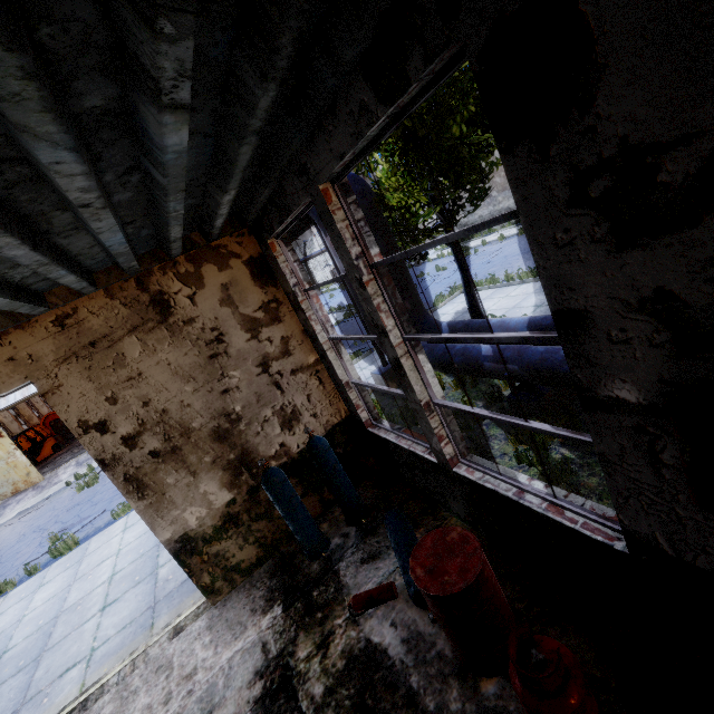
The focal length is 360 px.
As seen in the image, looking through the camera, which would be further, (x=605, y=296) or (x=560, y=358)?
(x=560, y=358)

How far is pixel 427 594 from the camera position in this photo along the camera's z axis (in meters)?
2.82

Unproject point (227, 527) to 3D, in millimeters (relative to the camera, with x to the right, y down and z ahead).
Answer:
(-1899, 2485, 5215)

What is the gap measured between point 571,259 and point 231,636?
5603mm

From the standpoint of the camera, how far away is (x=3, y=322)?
3924 millimetres

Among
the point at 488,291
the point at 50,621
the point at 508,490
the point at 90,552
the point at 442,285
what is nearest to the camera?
the point at 508,490

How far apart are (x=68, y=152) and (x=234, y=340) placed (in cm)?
365

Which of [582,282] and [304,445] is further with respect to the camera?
[304,445]

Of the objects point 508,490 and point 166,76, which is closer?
point 166,76

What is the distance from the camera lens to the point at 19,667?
612 cm

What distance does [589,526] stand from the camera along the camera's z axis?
269 cm

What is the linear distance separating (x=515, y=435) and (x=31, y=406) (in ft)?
183

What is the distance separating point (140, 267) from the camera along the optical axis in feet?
14.4

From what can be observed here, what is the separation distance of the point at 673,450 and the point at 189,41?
9.02ft

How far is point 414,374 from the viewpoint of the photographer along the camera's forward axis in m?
3.64

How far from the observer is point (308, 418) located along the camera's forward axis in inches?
224

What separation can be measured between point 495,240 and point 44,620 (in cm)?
2559

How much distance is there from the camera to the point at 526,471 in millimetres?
4930

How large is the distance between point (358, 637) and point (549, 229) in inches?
168

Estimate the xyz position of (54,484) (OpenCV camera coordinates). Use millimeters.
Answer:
(-15126, 6379, 17828)

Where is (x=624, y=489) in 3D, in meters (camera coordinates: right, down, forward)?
(1.60, 0.79, 2.14)

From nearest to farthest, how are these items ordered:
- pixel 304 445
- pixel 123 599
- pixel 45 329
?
1. pixel 45 329
2. pixel 304 445
3. pixel 123 599

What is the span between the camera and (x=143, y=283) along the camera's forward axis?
4.60 m
